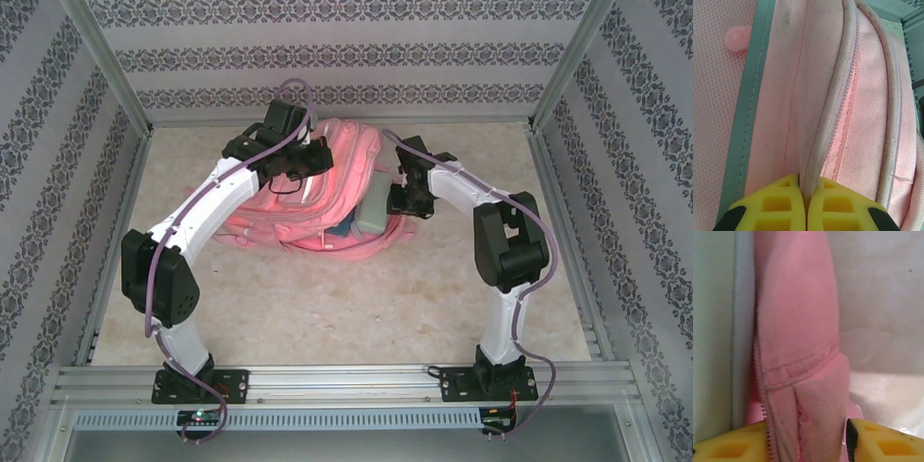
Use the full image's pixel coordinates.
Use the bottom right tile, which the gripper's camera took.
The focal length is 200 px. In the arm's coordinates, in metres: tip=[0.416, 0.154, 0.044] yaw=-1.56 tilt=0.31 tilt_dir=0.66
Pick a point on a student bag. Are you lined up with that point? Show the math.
Student bag: at (797, 331)
Where the gripper would land: (813, 428)
Offset right in the image ≈ -0.005 m
Offset up in the image ≈ 0.046 m
Image right, in the arm's axes = (cos(yaw), sin(yaw)) = (cos(-1.56), sin(-1.56)) = (0.011, -1.000)
Image up, in the arm's axes = (-sin(yaw), cos(yaw)) = (1.000, 0.011)
Move = offset right * image right + offset up * image up = -0.005 * (0.011, -1.000) + 0.046 * (1.000, 0.011) = (0.046, 0.006) m
New position = tip + move = (0.416, 0.154) + (0.046, 0.006) = (0.462, 0.160) m
Distance to move = sqrt(0.046^2 + 0.006^2) = 0.046 m
Lined up (within 0.02 m)? 0.046 >= 0.02, so no
